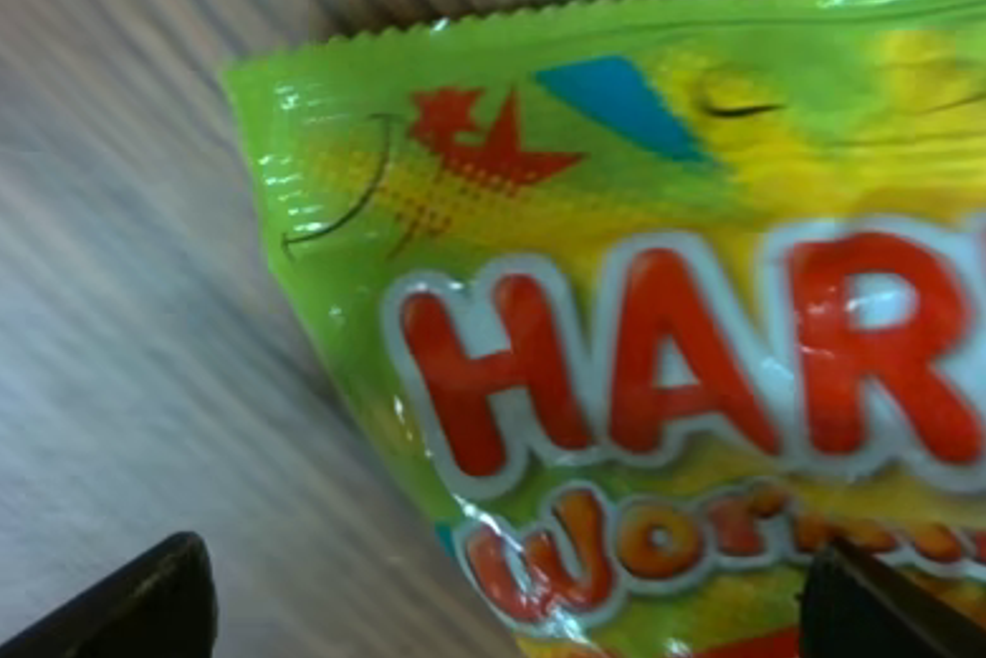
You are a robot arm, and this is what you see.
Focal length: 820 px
the Haribo bag at pixel (772,272) lateral side:
Right.
the Haribo bag at pixel (772,272) height off gripper centerline, wrist view:
3.4 cm up.
the Haribo bag at pixel (772,272) depth:
9.1 cm.
